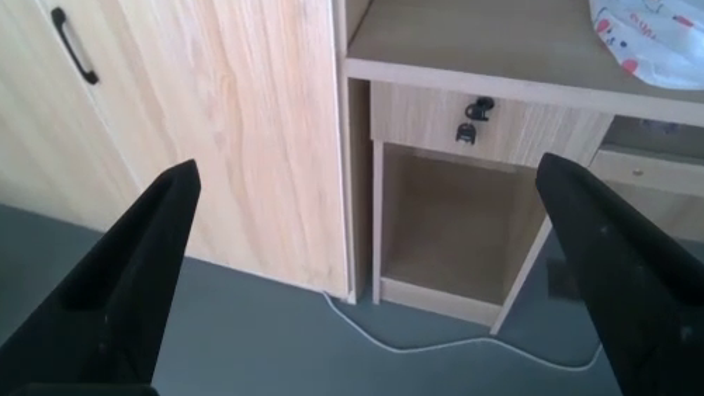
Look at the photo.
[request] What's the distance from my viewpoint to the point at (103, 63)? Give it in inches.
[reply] It's 24.7 in away.
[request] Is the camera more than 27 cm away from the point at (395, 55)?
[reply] yes
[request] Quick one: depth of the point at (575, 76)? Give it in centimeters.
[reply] 49.9 cm or so.
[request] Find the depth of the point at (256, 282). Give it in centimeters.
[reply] Somewhere near 102.1 cm.
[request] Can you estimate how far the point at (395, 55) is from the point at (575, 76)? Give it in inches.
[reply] Estimated: 7.5 in.
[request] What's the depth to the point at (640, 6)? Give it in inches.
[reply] Estimated at 18.7 in.
